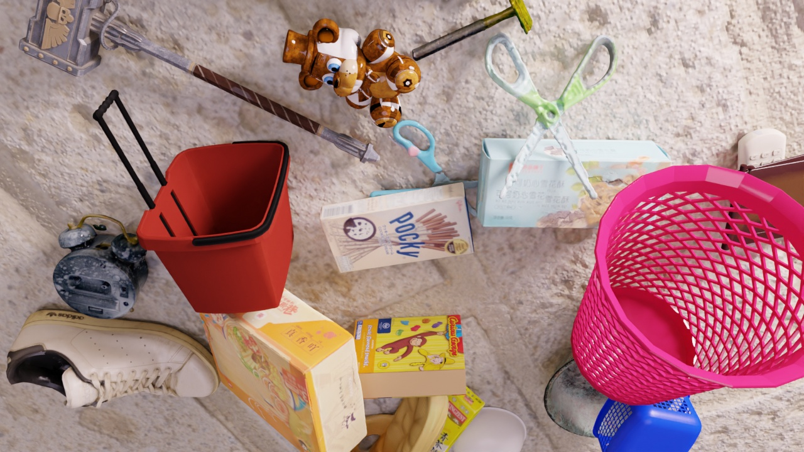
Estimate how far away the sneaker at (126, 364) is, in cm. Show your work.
Edge pixels: (9, 350), (220, 381)
Real span across the view ≈ 25.2 cm
Span in pixels = √((220 − 9)² + (381 − 350)²) = 213 px
Focal length ≈ 580 px
Depth = focal length × real span ÷ span in pixels = 580 × 25.2 ÷ 213 = 68.6 cm
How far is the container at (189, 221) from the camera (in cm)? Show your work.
Edge pixels: (112, 90), (276, 306)
Real span across the view ≈ 24.8 cm
Span in pixels = √((276 − 112)² + (306 − 90)²) = 271 px
Depth = focal length × real span ÷ span in pixels = 580 × 24.8 ÷ 271 = 53.1 cm
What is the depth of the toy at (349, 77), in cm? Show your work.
Edge pixels: (288, 31), (410, 92)
Real span across the view ≈ 11.9 cm
Span in pixels = √((410 − 288)² + (92 − 31)²) = 136 px
Depth = focal length × real span ÷ span in pixels = 580 × 11.9 ÷ 136 = 50.8 cm
